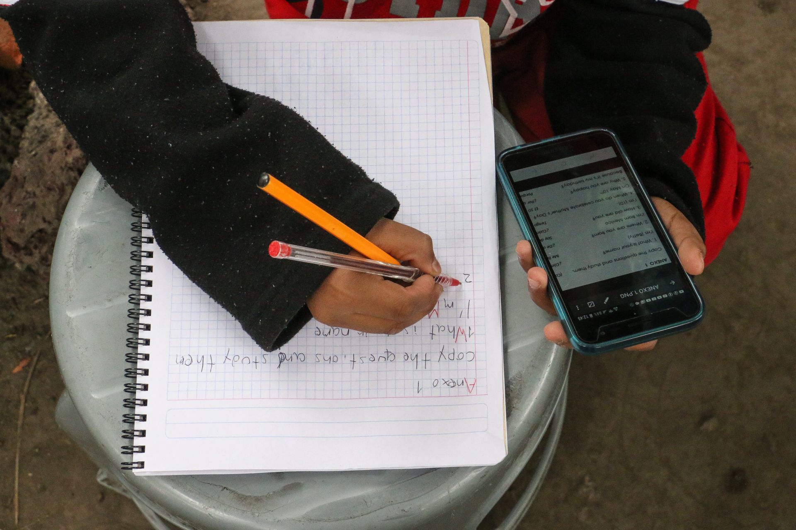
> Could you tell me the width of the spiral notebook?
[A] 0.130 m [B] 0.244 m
B
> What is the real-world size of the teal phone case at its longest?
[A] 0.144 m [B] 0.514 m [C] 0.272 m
A
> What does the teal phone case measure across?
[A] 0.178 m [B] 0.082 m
B
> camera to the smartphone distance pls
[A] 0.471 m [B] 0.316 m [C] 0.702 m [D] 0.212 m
A
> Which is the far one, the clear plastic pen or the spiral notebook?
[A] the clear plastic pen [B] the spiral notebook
B
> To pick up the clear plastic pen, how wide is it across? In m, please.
0.007 m
